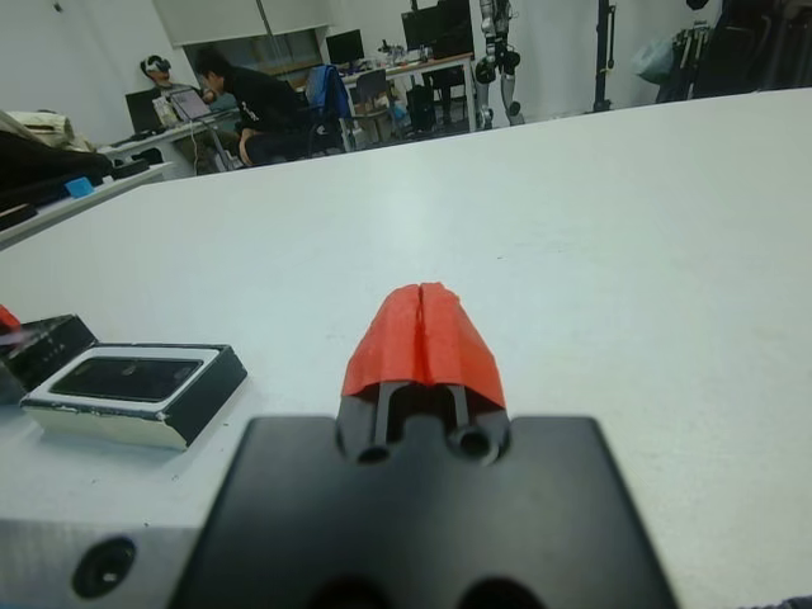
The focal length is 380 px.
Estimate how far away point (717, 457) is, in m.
0.125
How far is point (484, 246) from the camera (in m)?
0.281
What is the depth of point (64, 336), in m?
0.238
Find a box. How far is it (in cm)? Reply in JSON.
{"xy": [108, 416], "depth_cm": 17.1}
